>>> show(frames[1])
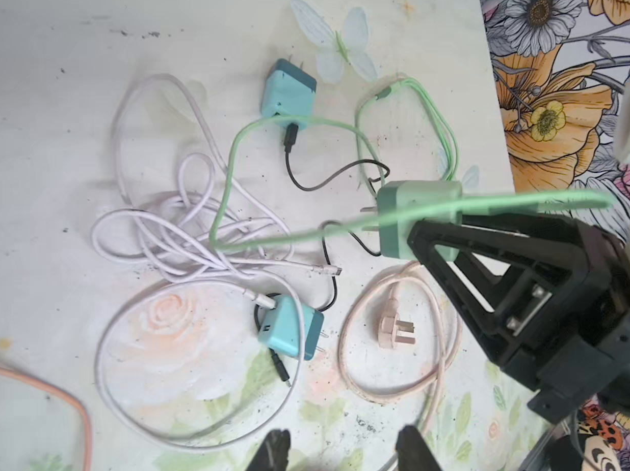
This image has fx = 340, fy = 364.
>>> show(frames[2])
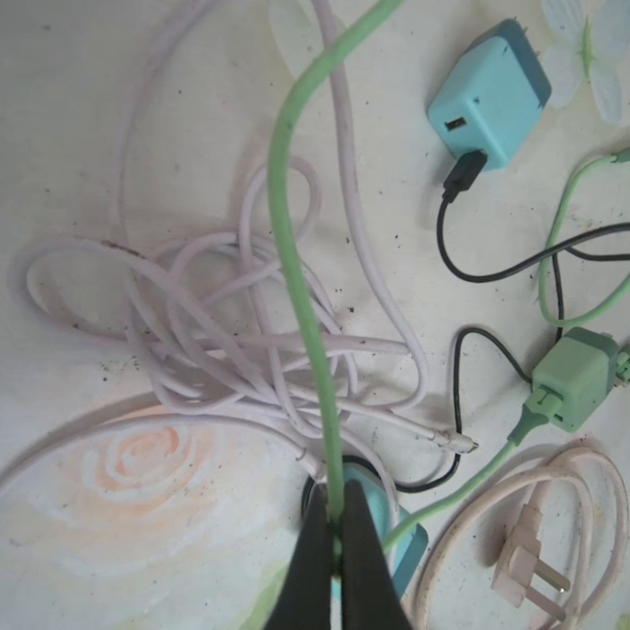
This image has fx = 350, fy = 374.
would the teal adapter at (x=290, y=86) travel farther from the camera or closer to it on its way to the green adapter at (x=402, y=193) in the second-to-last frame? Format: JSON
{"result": "closer"}
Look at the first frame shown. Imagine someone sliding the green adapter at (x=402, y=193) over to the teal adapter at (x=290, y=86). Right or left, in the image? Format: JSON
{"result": "left"}
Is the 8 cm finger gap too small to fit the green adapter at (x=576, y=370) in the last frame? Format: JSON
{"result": false}
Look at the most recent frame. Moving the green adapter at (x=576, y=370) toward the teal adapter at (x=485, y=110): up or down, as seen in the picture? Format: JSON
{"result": "up"}
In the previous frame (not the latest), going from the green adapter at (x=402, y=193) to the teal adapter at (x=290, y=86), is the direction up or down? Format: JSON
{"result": "up"}
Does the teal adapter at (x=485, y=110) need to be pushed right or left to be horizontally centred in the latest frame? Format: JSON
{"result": "left"}
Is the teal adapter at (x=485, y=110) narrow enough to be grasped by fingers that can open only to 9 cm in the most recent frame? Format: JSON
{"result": true}
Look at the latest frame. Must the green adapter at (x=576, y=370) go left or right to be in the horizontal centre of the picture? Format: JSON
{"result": "left"}
